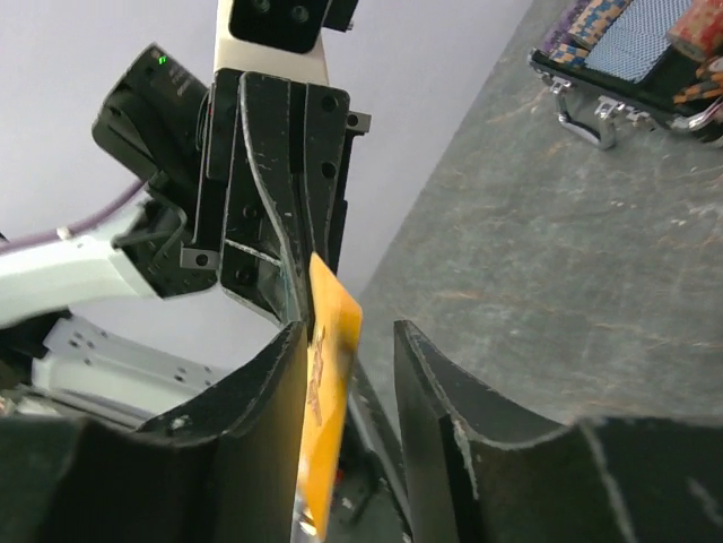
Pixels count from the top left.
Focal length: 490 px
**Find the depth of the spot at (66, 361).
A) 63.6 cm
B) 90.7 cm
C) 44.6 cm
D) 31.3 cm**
C

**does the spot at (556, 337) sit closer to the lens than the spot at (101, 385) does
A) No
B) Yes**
B

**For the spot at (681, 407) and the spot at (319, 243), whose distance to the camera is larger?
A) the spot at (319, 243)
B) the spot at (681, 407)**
B

